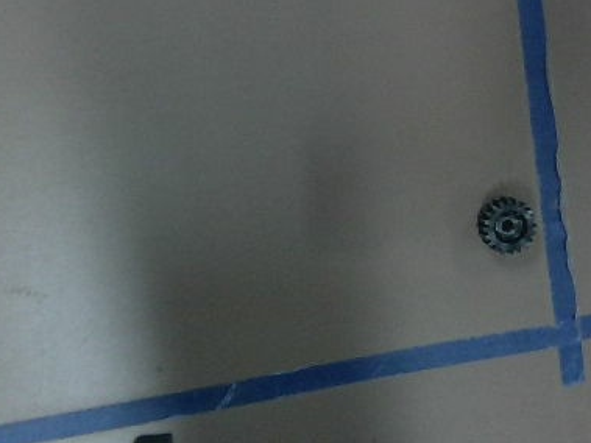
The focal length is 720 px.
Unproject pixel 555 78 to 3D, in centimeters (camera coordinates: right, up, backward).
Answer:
(10.2, 5.6, -27.6)

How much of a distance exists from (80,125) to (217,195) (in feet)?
0.190

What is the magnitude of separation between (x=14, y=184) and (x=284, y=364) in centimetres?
12.5

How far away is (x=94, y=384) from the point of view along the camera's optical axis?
0.960ft

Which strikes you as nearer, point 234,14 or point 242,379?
point 234,14

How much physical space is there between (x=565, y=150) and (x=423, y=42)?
71 mm

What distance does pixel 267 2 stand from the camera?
0.891ft

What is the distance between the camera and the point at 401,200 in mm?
282

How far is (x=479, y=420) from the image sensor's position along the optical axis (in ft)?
0.968

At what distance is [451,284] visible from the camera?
0.287 m

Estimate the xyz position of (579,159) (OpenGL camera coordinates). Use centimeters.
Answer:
(11.2, 2.4, -28.0)

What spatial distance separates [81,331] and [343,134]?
12.8 cm

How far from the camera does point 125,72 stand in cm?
27.5

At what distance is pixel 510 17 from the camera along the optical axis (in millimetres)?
272

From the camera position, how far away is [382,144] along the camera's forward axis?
27.9 centimetres

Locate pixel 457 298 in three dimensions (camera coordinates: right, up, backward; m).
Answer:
(0.065, -0.031, -0.288)

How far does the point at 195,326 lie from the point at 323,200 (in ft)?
0.232

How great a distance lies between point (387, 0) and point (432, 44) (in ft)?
0.079

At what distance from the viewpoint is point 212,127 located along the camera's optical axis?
278mm
